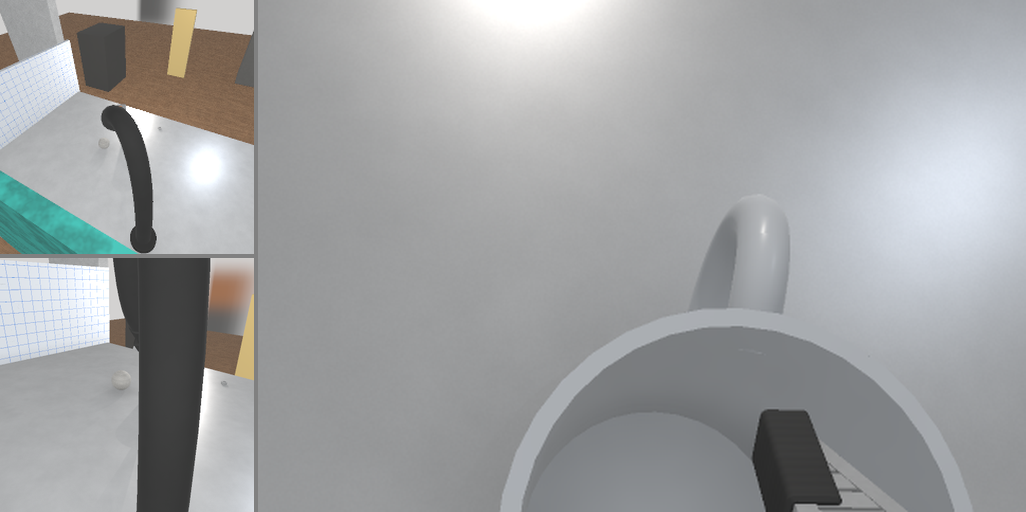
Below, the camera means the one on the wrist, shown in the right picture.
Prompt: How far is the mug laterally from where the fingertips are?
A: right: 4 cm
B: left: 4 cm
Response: A

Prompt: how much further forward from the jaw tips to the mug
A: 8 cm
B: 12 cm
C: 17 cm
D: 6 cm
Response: D

